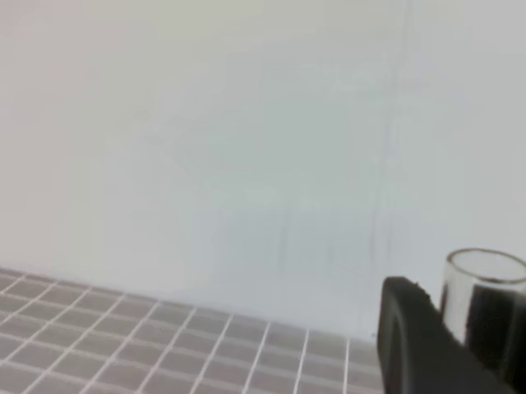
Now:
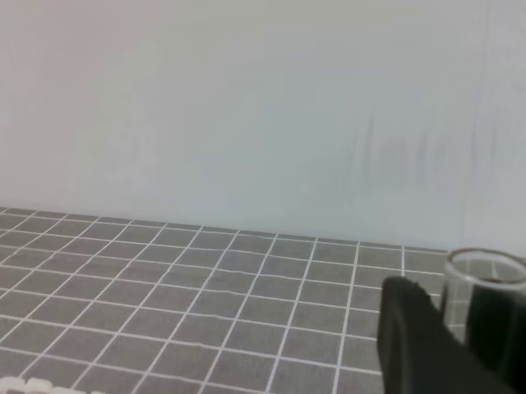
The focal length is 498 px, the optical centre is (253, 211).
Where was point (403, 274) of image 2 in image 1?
[302, 356]
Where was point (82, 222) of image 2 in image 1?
[9, 278]
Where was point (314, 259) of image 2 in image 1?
[224, 335]
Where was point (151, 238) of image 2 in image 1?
[72, 301]
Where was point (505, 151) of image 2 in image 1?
[396, 253]
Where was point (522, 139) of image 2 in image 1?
[410, 245]
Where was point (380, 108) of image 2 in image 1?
[294, 204]
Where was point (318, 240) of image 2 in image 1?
[233, 315]
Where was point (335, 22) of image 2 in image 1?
[259, 128]
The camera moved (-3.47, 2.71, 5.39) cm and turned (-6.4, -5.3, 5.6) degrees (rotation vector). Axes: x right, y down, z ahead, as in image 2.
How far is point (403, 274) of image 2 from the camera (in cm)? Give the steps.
Same point in image 1: (302, 356)
Lens distortion: small
Corrected for the turn = (302, 356) rotated by (6.4, 5.3, -5.6) degrees = (358, 291)
Parallax in x = 358 - 403 = -45 px
Pixels from centre = 358 - 253 = 105 px
Depth = (focal length * move right - pixels from centre * move ahead) / parallax = (498 * (-3.47) - 105 * 5.39) / (-45) = (-1728.06 - 565.95) / (-45) = -2294.01 / (-45) = 51.0 cm
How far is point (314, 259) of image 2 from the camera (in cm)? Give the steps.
Same point in image 1: (224, 335)
Lens distortion: small
Corrected for the turn = (224, 335) rotated by (6.4, 5.3, -5.6) degrees = (280, 277)
Parallax in x = 280 - 314 = -34 px
Pixels from centre = 280 - 253 = 27 px
Depth = (focal length * move right - pixels from centre * move ahead) / parallax = (498 * (-3.47) - 27 * 5.39) / (-34) = (-1728.06 - 145.53) / (-34) = -1873.59 / (-34) = 55.1 cm
